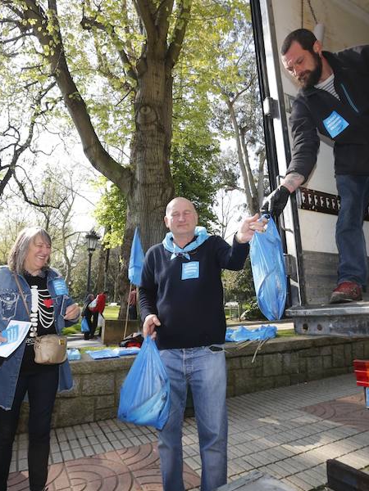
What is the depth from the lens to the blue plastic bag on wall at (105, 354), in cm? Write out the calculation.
Opposite edges: (88, 355), (118, 352)
Physical span across the view ≈ 36.4 cm
Span in pixels = sqrt((118 - 88)^2 + (355 - 352)^2) = 30 px
Focal length ≈ 350 px
Distance = focal length * physical span / span in pixels = 350 * 36.4 / 30 = 424.7 cm
